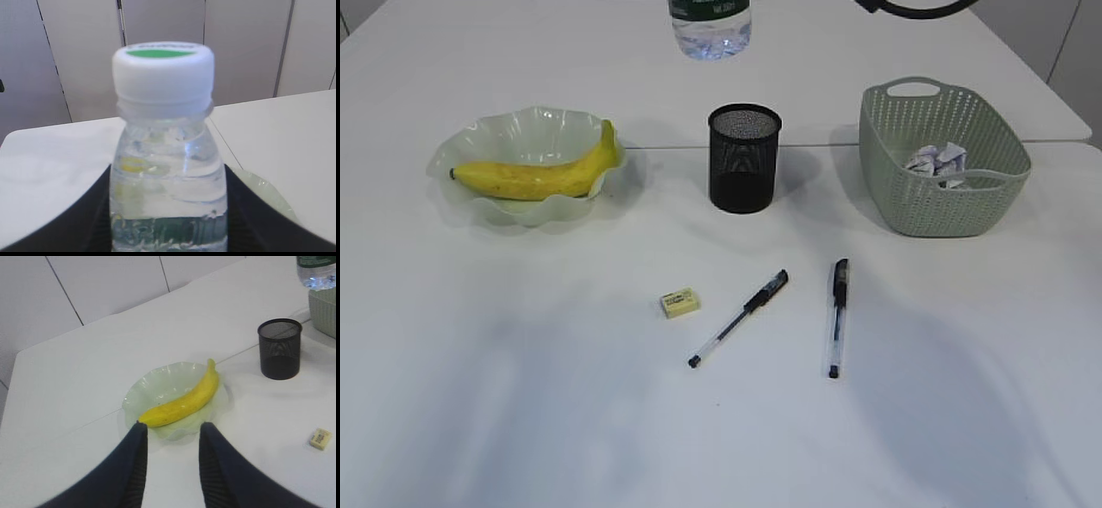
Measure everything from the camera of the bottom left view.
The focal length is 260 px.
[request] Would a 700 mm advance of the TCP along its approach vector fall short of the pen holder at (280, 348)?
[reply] no
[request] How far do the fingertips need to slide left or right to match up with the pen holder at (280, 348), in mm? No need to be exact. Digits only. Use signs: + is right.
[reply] 212
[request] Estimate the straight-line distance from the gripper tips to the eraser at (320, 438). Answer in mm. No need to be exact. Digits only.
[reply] 389
